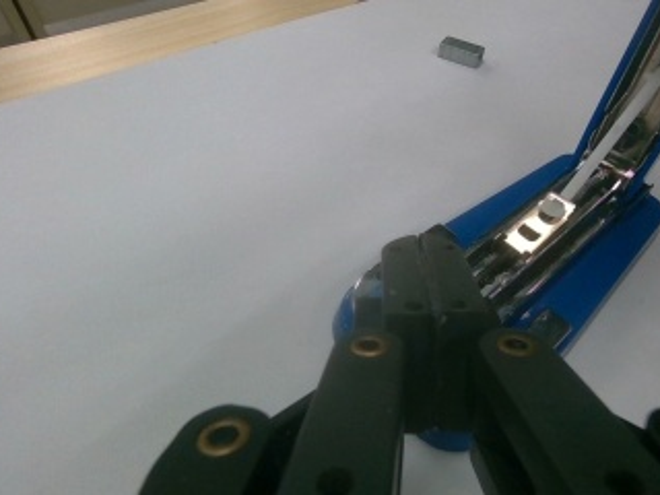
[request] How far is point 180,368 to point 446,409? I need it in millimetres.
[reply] 84
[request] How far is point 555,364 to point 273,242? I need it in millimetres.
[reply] 115
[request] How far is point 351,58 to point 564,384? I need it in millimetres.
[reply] 227
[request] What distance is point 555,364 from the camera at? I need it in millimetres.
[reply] 63
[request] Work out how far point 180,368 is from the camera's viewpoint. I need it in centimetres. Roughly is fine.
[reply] 13
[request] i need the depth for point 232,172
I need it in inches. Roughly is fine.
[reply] 7
